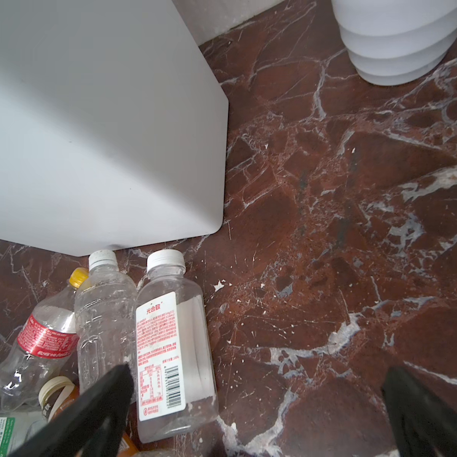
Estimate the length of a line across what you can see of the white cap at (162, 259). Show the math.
Actual span ≈ 3.8 cm
Edges: (147, 260), (183, 259)
Span in pixels = √((183 − 147)² + (260 − 259)²) = 36 px
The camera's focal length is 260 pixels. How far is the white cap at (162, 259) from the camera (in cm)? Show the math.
Distance from the camera = focal length × actual span / span in pixels = 260 × 3.8 / 36 = 27.4 cm
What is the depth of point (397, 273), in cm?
21.5
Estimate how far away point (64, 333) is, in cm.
30.6
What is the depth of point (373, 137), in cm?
26.1
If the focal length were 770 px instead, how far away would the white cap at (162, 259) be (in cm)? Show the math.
Distance from the camera = focal length × actual span / span in pixels = 770 × 3.8 / 36 = 81.3 cm
